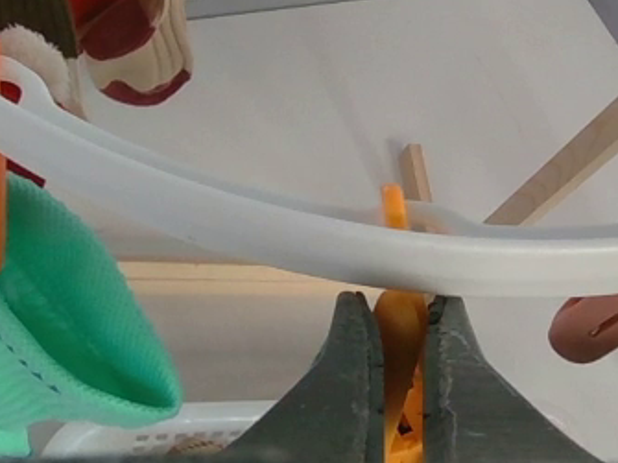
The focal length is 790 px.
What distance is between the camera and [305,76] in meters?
0.75

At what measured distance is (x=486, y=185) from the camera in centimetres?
75.5

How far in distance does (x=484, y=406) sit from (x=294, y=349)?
1.732 ft

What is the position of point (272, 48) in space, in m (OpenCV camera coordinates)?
(-0.032, -0.171, 0.751)

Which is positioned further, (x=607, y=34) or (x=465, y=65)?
(x=607, y=34)

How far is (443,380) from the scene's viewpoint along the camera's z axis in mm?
99

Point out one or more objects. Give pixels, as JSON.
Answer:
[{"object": "mint sock", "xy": [2, 342]}, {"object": "hanger", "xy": [408, 259]}, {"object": "orange peg", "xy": [399, 379]}]

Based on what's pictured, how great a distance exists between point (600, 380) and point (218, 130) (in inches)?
15.94

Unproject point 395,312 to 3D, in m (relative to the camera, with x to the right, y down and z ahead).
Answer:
(0.015, 0.013, 0.131)

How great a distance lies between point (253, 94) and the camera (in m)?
0.72

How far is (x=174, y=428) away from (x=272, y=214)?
1.190 ft

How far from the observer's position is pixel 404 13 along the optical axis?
2.736 ft

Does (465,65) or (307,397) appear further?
(465,65)

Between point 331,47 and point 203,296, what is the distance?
0.30 m

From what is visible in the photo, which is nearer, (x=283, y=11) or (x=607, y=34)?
(x=283, y=11)

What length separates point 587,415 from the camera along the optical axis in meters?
0.67

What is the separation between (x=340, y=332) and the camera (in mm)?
119

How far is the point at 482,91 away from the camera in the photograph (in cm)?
81.6
